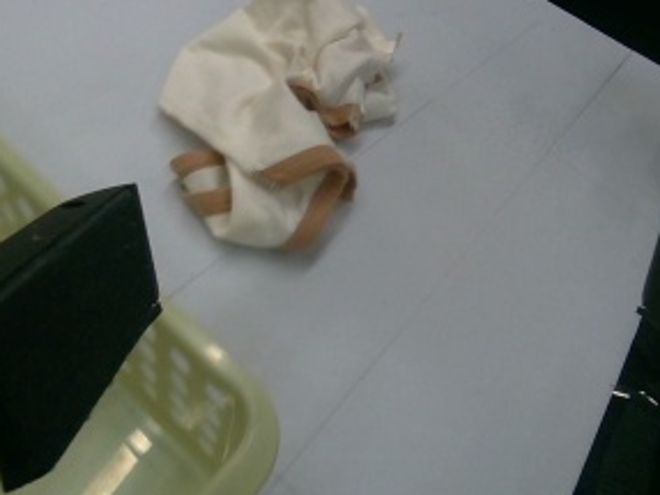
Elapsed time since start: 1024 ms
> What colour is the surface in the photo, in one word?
White
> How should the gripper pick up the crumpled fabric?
Pinch a raised fold near the middle and lift it gently.
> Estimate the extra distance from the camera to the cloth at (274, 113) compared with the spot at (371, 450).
Approximately 4.8 centimeters.
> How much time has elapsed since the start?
1024 ms have elapsed since the start.
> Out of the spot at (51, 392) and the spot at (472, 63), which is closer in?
Closer: the spot at (51, 392)
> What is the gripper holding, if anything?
Nothing, it looks empty
